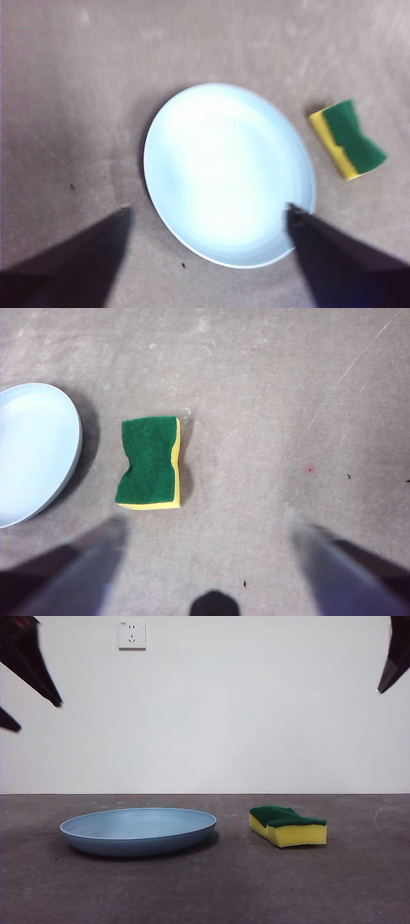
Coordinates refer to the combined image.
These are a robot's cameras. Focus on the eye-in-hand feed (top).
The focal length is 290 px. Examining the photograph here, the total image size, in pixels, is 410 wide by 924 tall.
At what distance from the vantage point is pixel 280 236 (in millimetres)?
319

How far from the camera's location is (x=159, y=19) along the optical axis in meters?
0.381

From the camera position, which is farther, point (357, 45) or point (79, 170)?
point (357, 45)

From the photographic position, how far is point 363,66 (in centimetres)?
53.4

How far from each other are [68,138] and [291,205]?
252 millimetres

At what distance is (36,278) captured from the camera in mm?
70

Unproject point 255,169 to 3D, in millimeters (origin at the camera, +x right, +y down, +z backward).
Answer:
(54, 17, -345)

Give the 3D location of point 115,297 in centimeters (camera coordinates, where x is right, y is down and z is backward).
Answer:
(-7.9, 11.9, -24.5)

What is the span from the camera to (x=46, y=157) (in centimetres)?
26.4

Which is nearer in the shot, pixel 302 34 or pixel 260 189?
pixel 260 189

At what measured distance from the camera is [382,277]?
0.072m

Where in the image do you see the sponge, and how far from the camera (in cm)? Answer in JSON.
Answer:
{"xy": [349, 138], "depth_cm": 40.0}

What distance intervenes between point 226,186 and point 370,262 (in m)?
0.242

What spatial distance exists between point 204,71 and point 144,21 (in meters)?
0.096

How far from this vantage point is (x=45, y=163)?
0.858ft

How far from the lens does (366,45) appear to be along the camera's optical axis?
568 millimetres

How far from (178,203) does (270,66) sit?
0.260m

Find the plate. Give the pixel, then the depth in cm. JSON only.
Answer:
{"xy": [227, 173], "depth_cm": 32.8}
